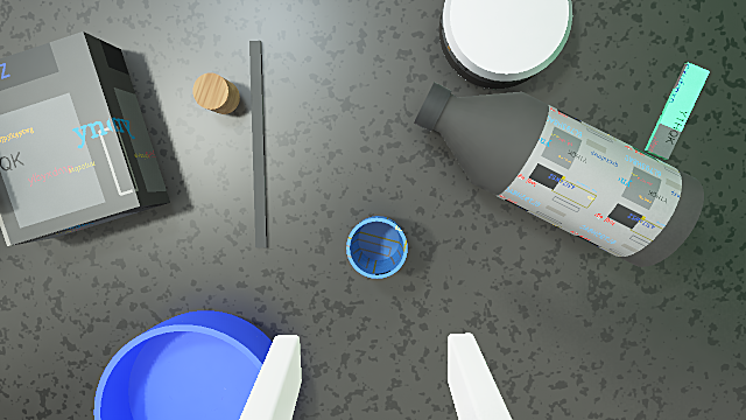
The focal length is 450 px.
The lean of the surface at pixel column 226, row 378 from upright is 90°.
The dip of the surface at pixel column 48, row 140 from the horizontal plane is 0°.
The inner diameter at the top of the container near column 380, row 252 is 1.4 in.
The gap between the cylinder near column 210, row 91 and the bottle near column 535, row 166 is 5.2 in.
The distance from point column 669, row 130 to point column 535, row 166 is 5.2 in.
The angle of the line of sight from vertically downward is 5°.
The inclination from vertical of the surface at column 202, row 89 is 90°.
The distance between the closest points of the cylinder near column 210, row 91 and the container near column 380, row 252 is 5.0 in.
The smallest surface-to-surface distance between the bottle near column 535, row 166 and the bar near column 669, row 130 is 0.8 in.
